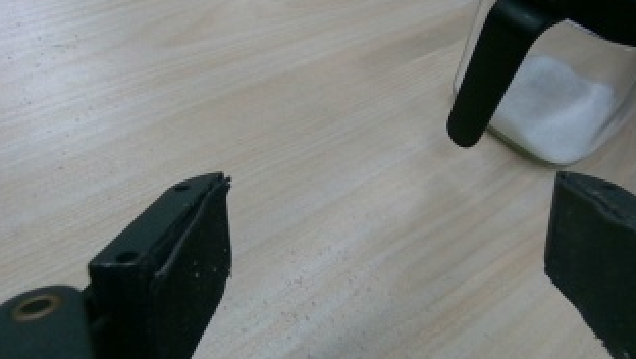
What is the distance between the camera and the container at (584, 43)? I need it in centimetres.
Approximately 15.3 centimetres.
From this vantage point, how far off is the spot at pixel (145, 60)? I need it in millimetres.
Looks like 232 millimetres.
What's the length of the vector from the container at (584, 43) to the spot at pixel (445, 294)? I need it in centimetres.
About 10.5 centimetres, straight-line.
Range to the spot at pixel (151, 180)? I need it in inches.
It's 7.2 inches away.
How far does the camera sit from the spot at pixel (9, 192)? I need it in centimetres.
Depth: 17.7 centimetres.
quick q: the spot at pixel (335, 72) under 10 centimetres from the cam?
no
